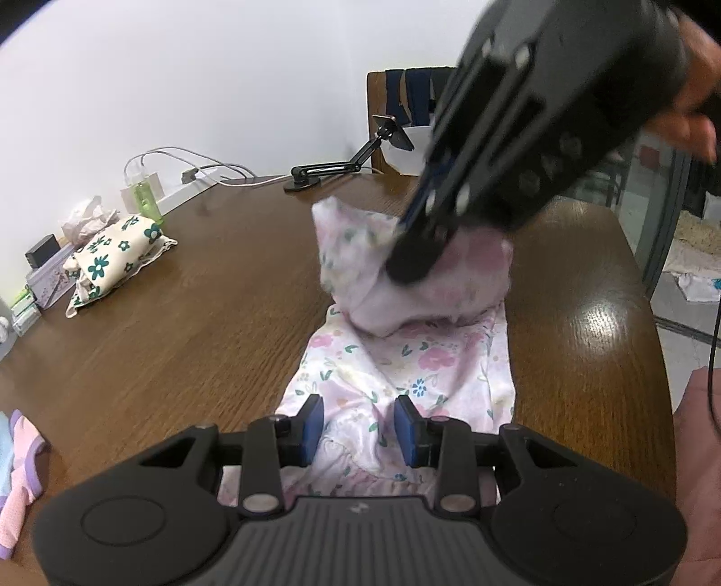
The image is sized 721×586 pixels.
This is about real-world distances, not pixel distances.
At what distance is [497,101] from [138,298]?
37.6 cm

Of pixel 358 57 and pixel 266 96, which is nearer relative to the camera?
pixel 266 96

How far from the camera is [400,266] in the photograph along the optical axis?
15.8cm

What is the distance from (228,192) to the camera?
1.800ft

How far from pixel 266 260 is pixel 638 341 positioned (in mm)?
336

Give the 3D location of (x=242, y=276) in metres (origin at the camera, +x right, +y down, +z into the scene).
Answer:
(-0.113, -0.039, 0.306)

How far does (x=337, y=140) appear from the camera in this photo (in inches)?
39.49

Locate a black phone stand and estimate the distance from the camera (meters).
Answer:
(343, 167), 0.514 meters

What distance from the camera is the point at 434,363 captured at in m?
0.178

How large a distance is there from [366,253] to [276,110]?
819 millimetres

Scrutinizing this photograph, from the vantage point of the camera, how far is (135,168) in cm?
49.4

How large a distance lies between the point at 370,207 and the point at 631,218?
91.82 inches

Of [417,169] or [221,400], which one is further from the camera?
[417,169]

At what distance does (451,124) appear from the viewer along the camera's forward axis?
0.120m

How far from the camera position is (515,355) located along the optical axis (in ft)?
0.625

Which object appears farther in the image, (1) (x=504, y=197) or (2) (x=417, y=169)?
(2) (x=417, y=169)

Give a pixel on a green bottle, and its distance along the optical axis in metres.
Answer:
[149, 199], 0.482 metres

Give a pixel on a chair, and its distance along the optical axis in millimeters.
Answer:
(418, 94), 723 millimeters

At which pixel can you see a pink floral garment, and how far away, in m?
[406,370], 0.178 m

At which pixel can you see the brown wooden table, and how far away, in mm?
(180, 316), 273 mm

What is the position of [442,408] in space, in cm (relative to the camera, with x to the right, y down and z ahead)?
(4.0, 4.3, 15.3)

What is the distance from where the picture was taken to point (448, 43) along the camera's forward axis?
0.779 m
